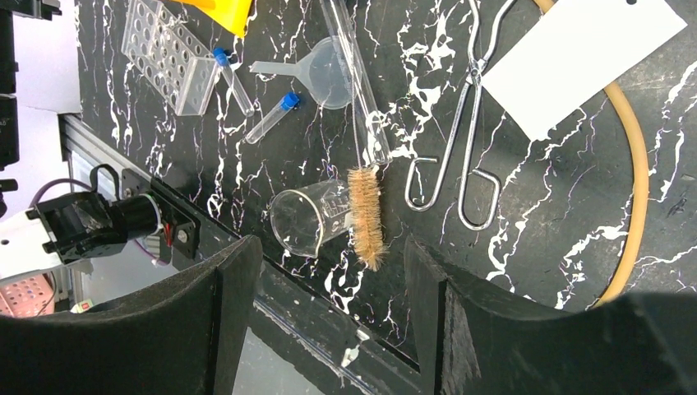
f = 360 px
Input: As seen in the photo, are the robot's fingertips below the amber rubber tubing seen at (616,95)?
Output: yes
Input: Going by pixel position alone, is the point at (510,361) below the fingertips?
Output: yes
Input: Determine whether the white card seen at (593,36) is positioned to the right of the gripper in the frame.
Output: yes
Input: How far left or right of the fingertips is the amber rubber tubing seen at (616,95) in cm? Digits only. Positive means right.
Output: 17.5
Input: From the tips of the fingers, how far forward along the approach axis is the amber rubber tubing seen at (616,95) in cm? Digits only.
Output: 10.6
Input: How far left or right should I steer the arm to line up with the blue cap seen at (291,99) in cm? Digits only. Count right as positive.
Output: -4.6
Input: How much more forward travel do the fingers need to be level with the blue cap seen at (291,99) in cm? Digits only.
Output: 22.2
